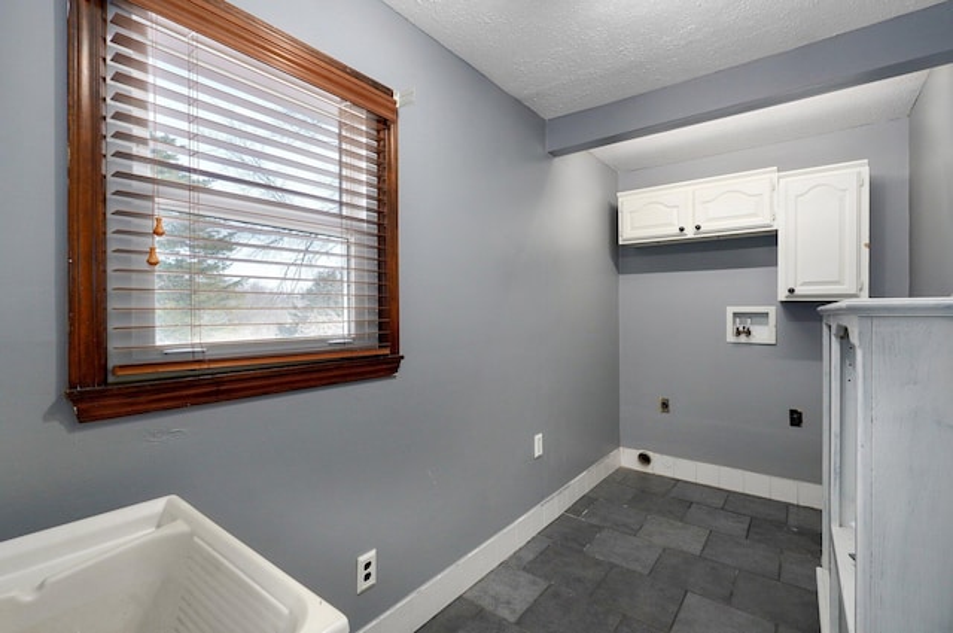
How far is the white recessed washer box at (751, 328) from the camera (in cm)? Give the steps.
Opposite edges: (726, 325), (776, 325)
Real size ≈ 35.9 cm
Size in the image = 776 - 726 = 50 px
Focal length ≈ 450 px
Depth = focal length · real size / size in the image = 450 · 35.9 / 50 = 323.1 cm
